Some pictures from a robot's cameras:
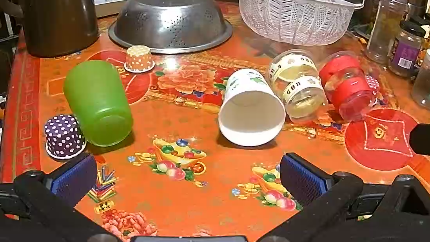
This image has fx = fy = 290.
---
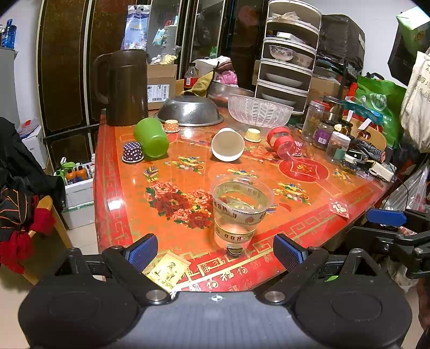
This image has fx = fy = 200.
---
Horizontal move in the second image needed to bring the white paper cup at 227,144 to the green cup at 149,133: left.
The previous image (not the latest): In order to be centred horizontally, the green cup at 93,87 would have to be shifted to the right.
